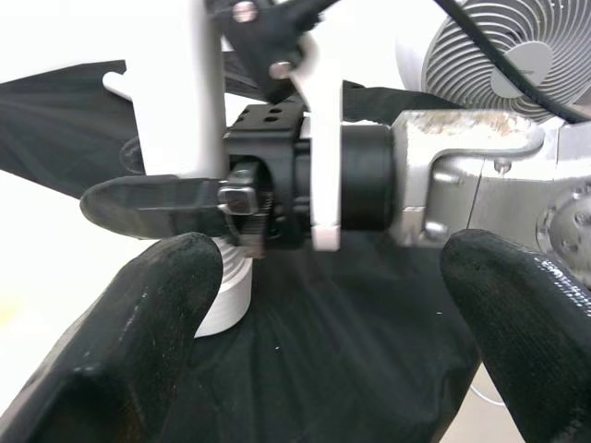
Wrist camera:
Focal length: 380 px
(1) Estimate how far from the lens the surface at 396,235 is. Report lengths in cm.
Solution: 14.1 centimetres
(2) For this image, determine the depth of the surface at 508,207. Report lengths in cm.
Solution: 12.5 centimetres
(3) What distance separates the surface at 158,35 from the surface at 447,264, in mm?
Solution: 105 millimetres
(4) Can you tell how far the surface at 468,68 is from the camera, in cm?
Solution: 44.1 centimetres
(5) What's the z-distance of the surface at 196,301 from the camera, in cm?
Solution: 8.3 centimetres
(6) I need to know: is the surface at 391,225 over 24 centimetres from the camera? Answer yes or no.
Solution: No
